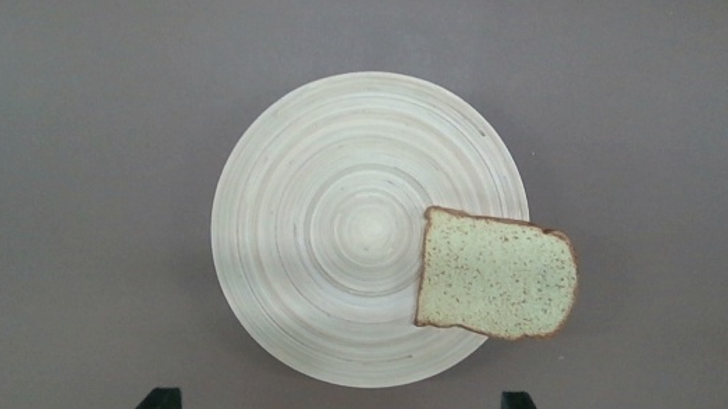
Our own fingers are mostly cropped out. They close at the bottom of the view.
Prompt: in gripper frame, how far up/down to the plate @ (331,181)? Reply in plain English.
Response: The gripper's vertical error to the plate @ (331,181), expressed in its own frame, is 4.6 cm up.

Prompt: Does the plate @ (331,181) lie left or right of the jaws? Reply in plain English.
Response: Aligning the TCP with the plate @ (331,181) requires a shift to the left.

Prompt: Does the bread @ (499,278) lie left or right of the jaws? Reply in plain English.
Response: Aligning the TCP with the bread @ (499,278) requires a shift to the right.

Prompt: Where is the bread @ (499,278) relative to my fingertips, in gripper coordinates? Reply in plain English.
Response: Using the gripper's own axes, the move from the fingertips to the bread @ (499,278) is 12.1 cm to the right, 4.1 cm down and 32.8 cm forward.

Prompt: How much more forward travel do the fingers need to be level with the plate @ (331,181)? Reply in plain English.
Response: Measured along the approach axis, the fingertips are short of the plate @ (331,181) by 36.8 cm.

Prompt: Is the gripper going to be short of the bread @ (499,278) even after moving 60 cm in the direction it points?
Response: No

